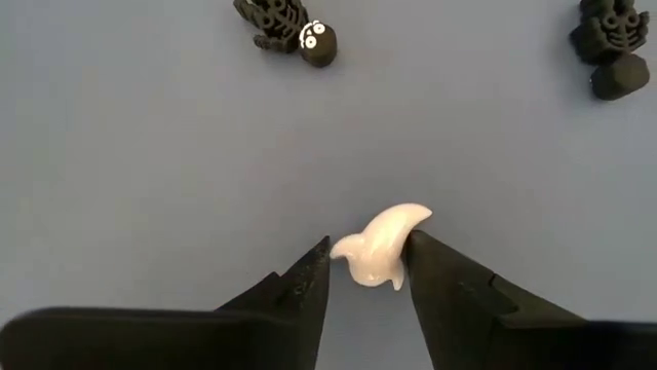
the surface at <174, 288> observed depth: 4.3 inches.
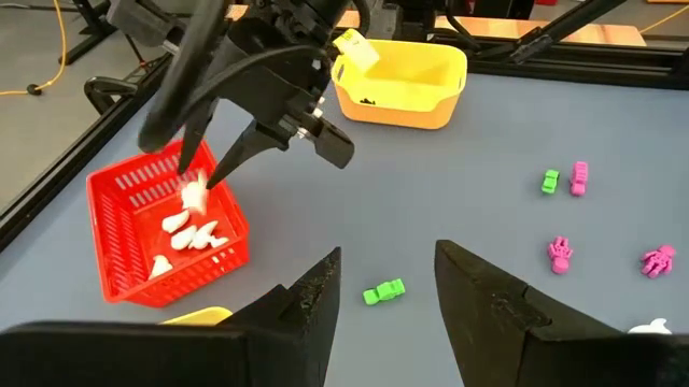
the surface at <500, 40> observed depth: 20.2 inches.
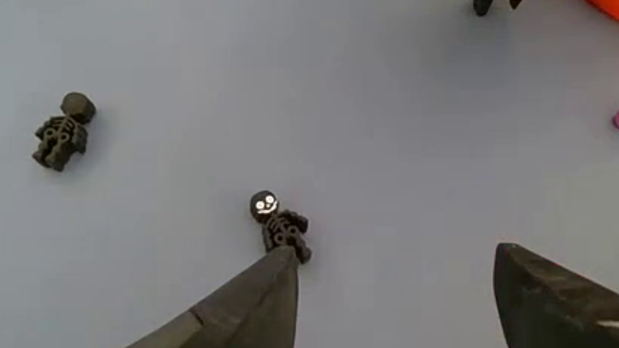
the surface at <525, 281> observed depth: 3.4 inches.
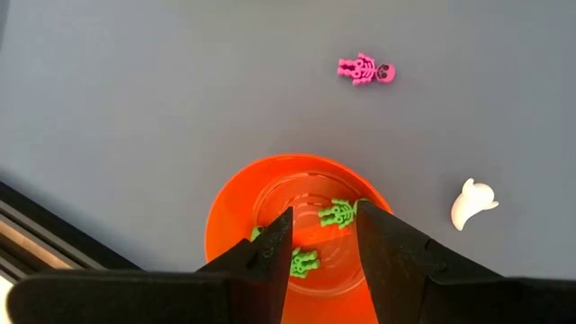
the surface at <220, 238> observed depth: 7.3 inches.
